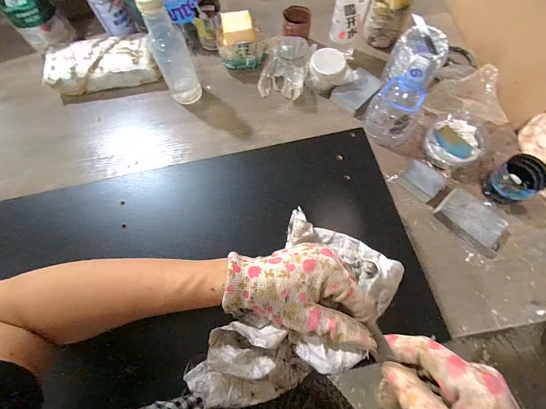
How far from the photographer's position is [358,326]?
0.22 m

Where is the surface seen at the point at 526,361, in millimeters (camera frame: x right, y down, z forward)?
(1172, 728, 1244)

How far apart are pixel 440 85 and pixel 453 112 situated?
0.245 feet

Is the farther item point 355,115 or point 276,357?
point 355,115

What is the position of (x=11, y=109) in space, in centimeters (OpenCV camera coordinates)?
(-66.7, -24.3, 68.6)

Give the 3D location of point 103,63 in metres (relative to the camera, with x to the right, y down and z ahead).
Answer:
(-0.370, -0.310, 0.589)

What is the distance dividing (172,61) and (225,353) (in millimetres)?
525

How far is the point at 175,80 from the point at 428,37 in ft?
1.69

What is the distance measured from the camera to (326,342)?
0.769ft

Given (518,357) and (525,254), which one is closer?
(525,254)

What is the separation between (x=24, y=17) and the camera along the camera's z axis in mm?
611

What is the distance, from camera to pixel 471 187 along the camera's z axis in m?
0.52

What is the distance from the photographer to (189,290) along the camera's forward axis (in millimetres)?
231

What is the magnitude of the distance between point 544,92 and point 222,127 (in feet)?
2.15

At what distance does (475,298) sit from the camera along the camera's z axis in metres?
0.45

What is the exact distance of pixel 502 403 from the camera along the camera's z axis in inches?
6.57

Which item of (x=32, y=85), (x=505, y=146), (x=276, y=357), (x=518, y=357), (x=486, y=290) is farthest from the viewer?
(x=518, y=357)

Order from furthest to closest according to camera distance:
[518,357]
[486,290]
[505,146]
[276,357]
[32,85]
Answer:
[518,357]
[32,85]
[505,146]
[486,290]
[276,357]

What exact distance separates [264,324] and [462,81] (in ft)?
2.22

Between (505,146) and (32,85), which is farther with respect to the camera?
(32,85)

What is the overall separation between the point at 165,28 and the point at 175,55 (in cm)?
4.8

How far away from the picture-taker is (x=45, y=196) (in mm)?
345

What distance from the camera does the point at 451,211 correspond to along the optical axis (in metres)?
0.48
